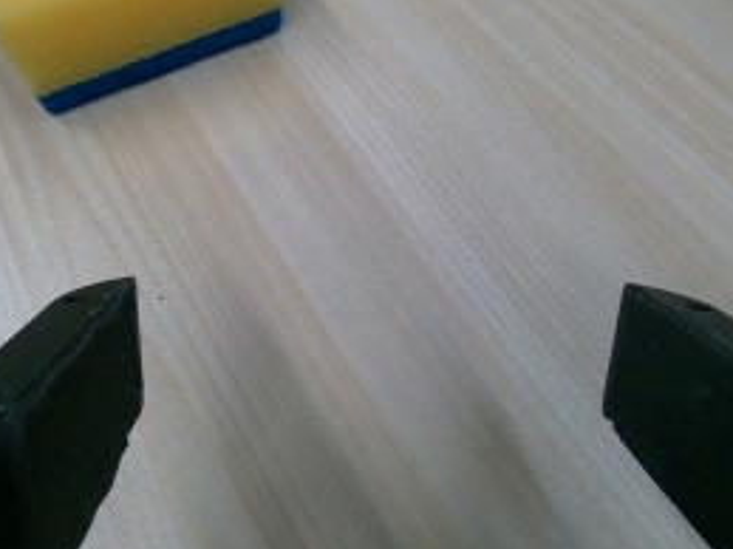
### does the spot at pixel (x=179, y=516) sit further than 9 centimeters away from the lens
Yes.

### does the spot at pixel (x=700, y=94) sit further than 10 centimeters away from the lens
Yes.

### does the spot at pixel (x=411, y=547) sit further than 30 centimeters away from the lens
No.

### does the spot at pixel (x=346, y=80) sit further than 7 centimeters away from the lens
Yes.

